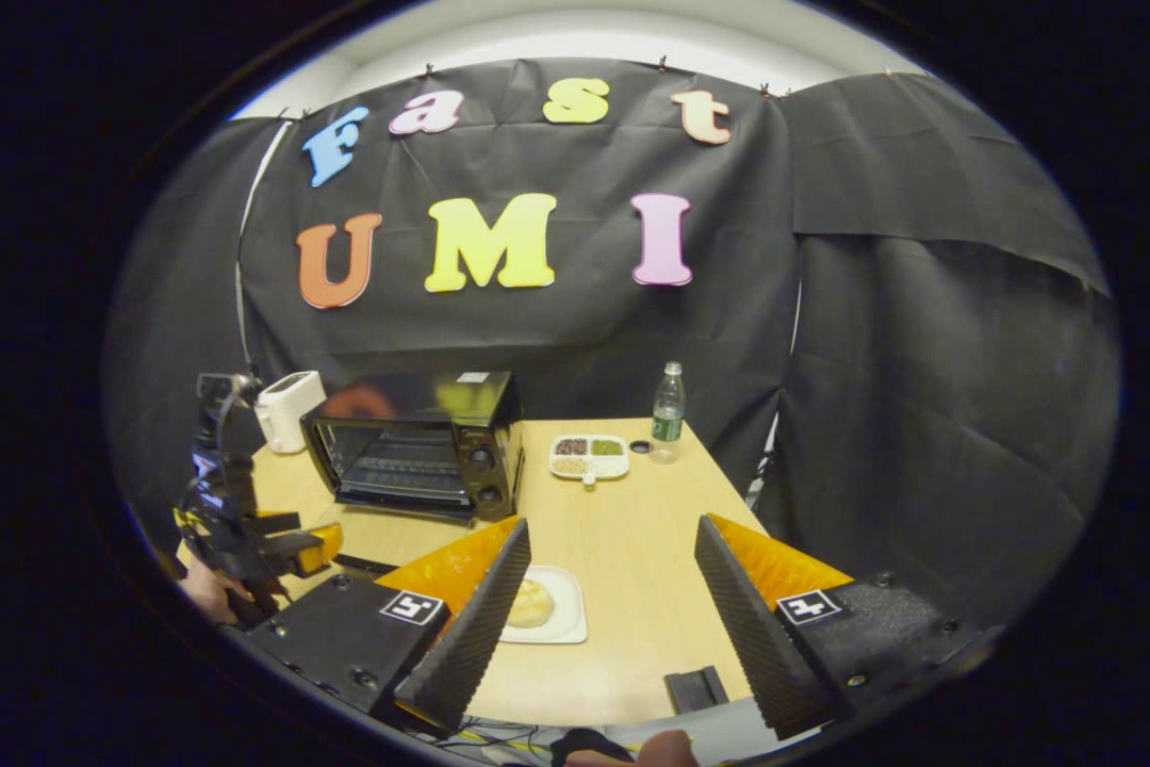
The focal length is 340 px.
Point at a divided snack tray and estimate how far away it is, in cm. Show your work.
Pixel: (581, 456)
Endpoints: (548, 459), (627, 459)
Apparent size = 627 - 548 = 79 px
True size ≈ 15.1 cm
Distance = focal length · true size / apparent size = 340 · 15.1 / 79 = 65.0 cm
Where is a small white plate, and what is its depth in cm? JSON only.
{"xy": [562, 630], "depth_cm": 29.9}
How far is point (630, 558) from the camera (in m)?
0.424
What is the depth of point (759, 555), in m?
0.103
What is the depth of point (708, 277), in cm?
90.7
